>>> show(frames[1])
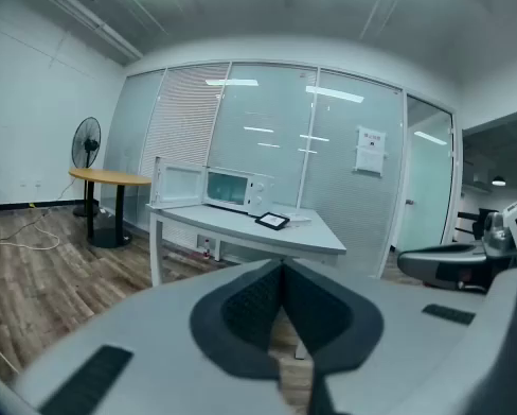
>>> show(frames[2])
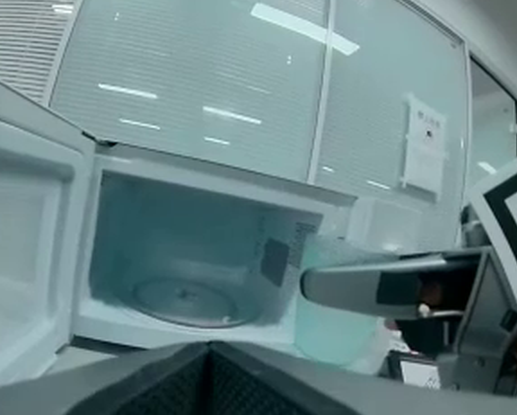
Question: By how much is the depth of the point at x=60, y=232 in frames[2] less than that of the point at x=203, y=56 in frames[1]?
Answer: 134 cm.

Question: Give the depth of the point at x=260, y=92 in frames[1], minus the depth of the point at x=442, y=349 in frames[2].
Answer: 135 cm.

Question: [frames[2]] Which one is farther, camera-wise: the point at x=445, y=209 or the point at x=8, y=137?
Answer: The point at x=445, y=209.

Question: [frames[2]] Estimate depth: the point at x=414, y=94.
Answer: Roughly 134 cm.

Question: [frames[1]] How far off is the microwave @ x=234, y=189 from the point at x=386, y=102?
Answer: Roughly 189 cm.

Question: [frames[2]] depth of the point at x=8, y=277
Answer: Roughly 15 cm.

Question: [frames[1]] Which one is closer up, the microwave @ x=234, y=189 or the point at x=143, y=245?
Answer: The microwave @ x=234, y=189.

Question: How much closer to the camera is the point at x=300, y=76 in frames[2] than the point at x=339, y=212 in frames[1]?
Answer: 42 cm.

